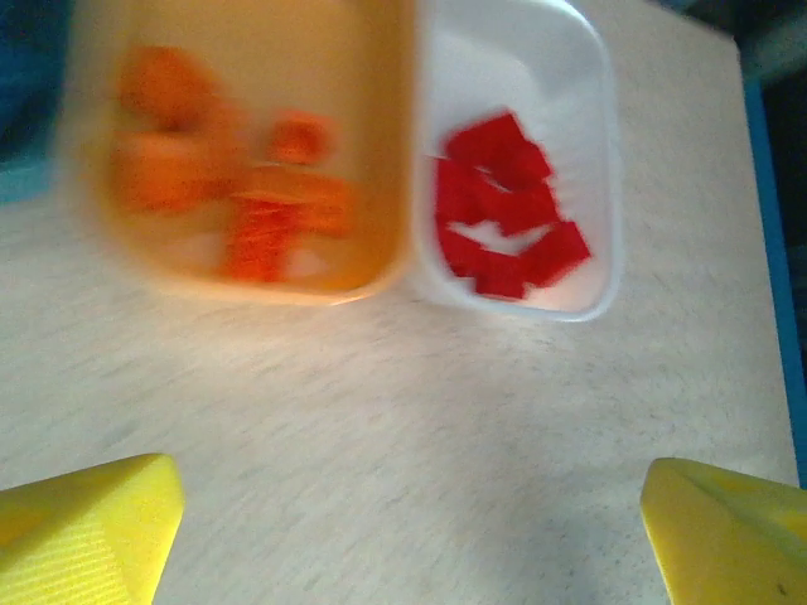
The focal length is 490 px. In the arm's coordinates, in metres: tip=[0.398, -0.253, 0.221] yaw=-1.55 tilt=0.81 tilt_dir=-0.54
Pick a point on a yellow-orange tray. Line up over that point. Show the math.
Yellow-orange tray: pixel (399, 151)
Spot straight below the gripper: (228, 423)
Offset right in the picture ~ 0.076 m
Offset up in the picture ~ 0.157 m
Picture right, in the arm's axes = (cos(yaw), sin(yaw)) = (cos(-1.55), sin(-1.55)) = (0.021, -1.000)
Picture up, in the arm's axes = (-sin(yaw), cos(yaw)) = (1.000, 0.021)
Move = offset right * picture right + offset up * picture up = 0.076 * (0.021, -1.000) + 0.157 * (1.000, 0.021) = (0.159, -0.073) m
Target = tip + move = (0.398, -0.253) + (0.159, -0.073) = (0.557, -0.326) m
Distance to move = sqrt(0.159**2 + (-0.073)**2) = 0.175 m
Lined up before moving (within 0.02 m)? 0.175 >= 0.02, so no
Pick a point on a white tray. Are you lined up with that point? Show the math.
White tray: pixel (605, 189)
Spot straight below the gripper: (228, 423)
Offset right in the picture ~ 0.243 m
Offset up in the picture ~ 0.166 m
Picture right, in the arm's axes = (cos(yaw), sin(yaw)) = (cos(-1.55), sin(-1.55)) = (0.021, -1.000)
Picture up, in the arm's axes = (-sin(yaw), cos(yaw)) = (1.000, 0.021)
Move = offset right * picture right + offset up * picture up = 0.243 * (0.021, -1.000) + 0.166 * (1.000, 0.021) = (0.171, -0.240) m
Target = tip + move = (0.398, -0.253) + (0.171, -0.240) = (0.569, -0.493) m
Distance to move = sqrt(0.171**2 + (-0.240)**2) = 0.295 m
Lined up (within 0.02 m)? 0.295 >= 0.02, so no
